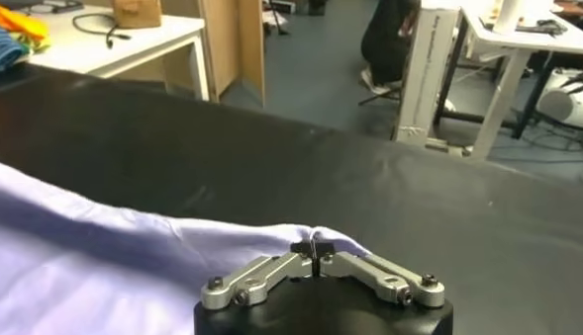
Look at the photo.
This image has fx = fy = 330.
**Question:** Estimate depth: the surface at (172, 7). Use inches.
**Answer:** Roughly 81.4 in.

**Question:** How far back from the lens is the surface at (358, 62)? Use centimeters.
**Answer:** I'd say 325.8 cm.

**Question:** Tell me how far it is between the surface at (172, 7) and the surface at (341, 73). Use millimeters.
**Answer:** About 1553 mm apart.

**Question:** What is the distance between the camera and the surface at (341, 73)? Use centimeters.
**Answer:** It's roughly 301.9 cm from the lens.

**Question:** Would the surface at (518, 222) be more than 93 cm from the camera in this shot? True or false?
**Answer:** false

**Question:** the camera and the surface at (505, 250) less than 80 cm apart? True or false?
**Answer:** true

